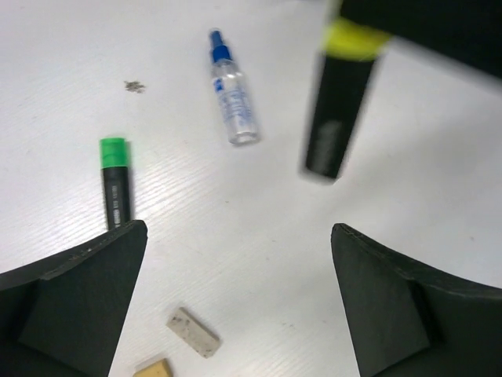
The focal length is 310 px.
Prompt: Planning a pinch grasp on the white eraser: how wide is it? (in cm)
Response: 2.4 cm

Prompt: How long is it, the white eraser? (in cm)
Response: 5.9 cm

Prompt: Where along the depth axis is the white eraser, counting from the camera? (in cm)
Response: 30.5 cm

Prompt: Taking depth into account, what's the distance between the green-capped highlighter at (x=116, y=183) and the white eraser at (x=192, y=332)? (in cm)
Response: 17.0 cm

